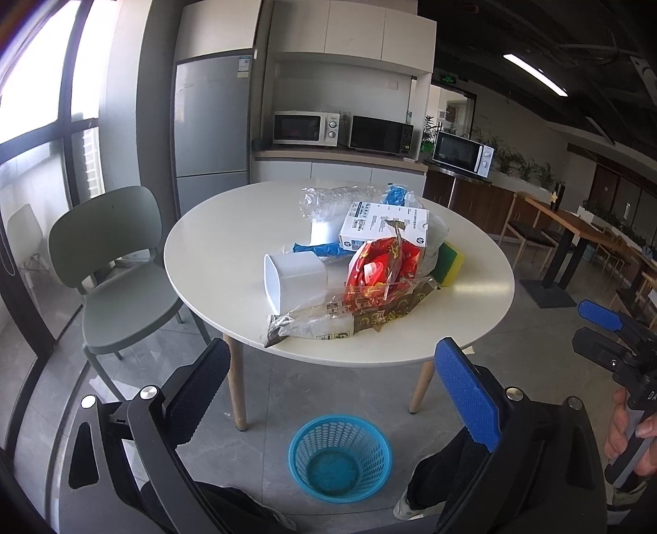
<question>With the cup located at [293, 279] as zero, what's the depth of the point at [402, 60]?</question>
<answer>96.2 centimeters</answer>
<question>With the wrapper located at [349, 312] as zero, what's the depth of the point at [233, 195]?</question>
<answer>36.5 centimeters</answer>
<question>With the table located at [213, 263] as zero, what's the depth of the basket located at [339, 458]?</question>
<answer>31.3 centimeters</answer>
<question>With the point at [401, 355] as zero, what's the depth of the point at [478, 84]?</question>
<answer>222.4 centimeters</answer>
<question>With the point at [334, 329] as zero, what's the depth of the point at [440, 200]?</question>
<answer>176.8 centimeters</answer>
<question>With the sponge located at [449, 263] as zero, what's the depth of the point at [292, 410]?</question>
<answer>46.5 centimeters</answer>
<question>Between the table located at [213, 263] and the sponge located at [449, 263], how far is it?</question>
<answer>33.1 centimeters</answer>
